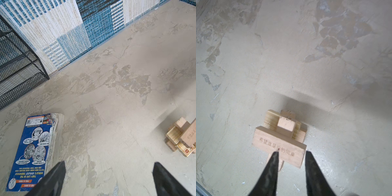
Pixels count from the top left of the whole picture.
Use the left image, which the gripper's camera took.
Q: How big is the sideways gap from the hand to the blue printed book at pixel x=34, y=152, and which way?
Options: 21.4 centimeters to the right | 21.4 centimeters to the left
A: 21.4 centimeters to the left
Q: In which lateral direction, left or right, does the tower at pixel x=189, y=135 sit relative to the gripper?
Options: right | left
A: right
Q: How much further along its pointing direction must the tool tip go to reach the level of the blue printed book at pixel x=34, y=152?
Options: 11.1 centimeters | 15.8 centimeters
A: 15.8 centimeters
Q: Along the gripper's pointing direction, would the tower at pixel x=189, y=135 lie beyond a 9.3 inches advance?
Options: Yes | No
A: No
